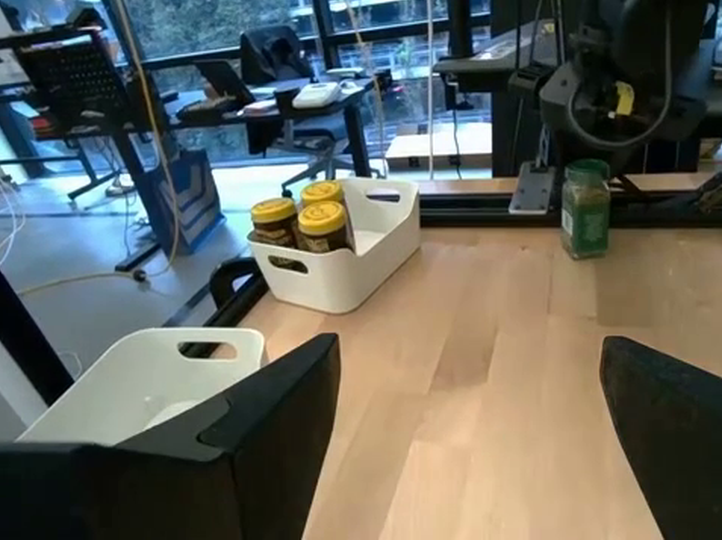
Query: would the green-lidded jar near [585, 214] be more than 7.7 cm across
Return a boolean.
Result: false
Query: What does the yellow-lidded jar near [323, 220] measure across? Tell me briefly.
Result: Just about 5 cm.
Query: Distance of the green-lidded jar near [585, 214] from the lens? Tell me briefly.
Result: 54 cm, roughly.
